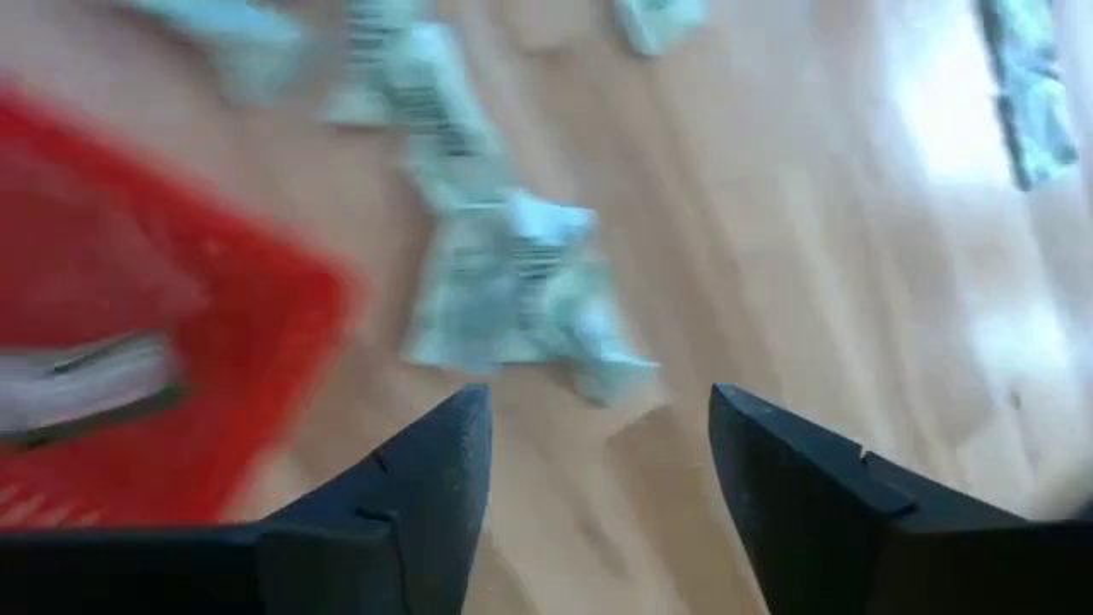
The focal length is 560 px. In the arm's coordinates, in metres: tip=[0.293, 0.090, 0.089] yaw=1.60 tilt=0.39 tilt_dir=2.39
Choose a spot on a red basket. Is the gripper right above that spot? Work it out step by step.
Red basket: at (183, 270)
Going straight down, the gripper lands at: (511, 338)
Error right in the image ≈ -0.103 m
Error up in the image ≈ 0.025 m
Image right, in the arm's axes = (cos(yaw), sin(yaw)) = (cos(1.60), sin(1.60)) = (-0.029, 1.000)
Image up, in the arm's axes = (-sin(yaw), cos(yaw)) = (-1.000, -0.029)
Move = error right × image right + error up × image up = -0.103 × (-0.029, 1.000) + 0.025 × (-1.000, -0.029) = (-0.022, -0.104) m
Goal = tip + move = (0.293, 0.090) + (-0.022, -0.104) = (0.271, -0.014) m
Distance to move = √((-0.022)² + (-0.104)²) = 0.106 m
Lined up (within 0.02 m)? 0.106 ≥ 0.02, so no
